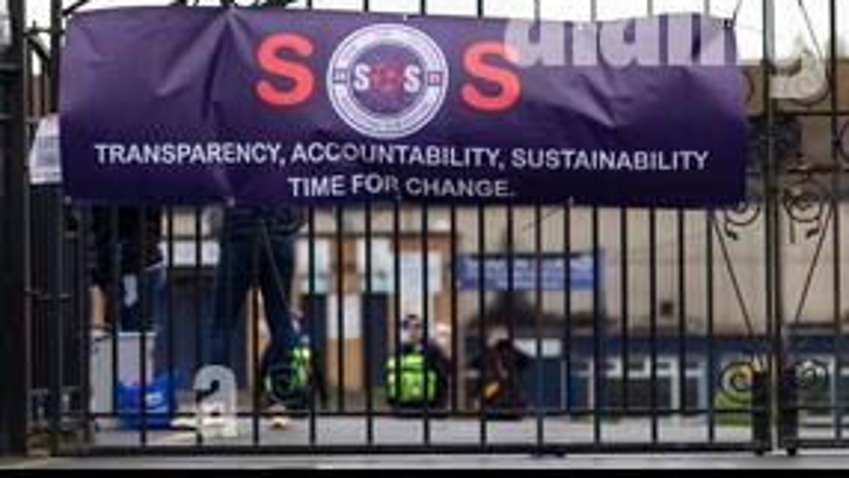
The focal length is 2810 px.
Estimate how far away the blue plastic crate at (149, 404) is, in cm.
1405.5
